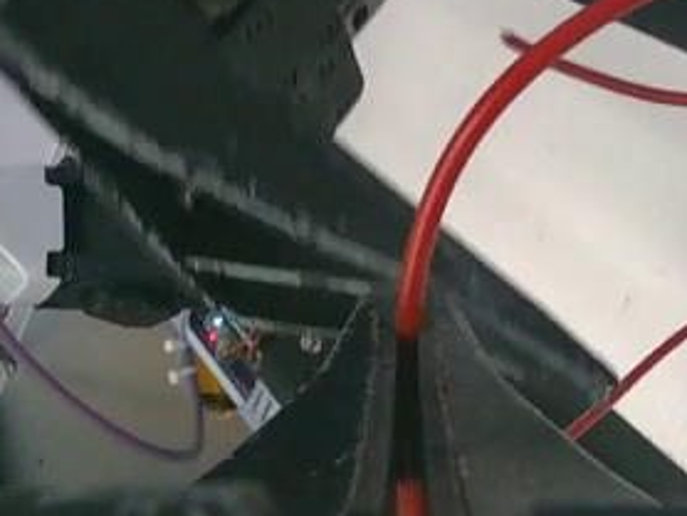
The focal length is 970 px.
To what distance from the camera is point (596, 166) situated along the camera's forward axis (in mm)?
437

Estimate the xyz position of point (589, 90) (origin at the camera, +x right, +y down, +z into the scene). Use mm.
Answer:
(116, -80, 445)

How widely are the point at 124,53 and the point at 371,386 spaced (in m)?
0.057

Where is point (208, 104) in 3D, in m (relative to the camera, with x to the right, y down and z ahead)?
(-0.019, -0.022, 0.138)

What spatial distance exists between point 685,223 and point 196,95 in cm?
31.2

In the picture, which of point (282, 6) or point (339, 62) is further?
point (339, 62)

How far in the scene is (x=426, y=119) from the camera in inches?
20.67

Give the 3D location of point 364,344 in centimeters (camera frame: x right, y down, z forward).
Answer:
(0.3, 1.0, 11.9)

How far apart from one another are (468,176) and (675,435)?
17.1 centimetres

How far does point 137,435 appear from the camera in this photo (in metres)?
0.713

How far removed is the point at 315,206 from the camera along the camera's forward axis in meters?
0.147

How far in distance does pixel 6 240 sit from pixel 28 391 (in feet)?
1.346

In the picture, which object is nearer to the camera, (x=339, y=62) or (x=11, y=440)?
(x=339, y=62)

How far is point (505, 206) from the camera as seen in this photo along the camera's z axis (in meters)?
0.477

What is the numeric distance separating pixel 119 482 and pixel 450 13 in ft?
1.385

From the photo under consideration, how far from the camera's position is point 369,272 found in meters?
0.157

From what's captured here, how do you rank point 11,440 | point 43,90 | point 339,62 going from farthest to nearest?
point 11,440, point 339,62, point 43,90

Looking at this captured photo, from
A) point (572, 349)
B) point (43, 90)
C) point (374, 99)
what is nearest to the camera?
point (43, 90)

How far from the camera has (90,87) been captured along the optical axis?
0.126 metres

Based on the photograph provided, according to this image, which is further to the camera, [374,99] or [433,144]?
[374,99]

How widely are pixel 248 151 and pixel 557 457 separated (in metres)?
0.074

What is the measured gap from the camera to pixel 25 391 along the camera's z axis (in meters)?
0.859

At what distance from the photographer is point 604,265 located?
16.91 inches
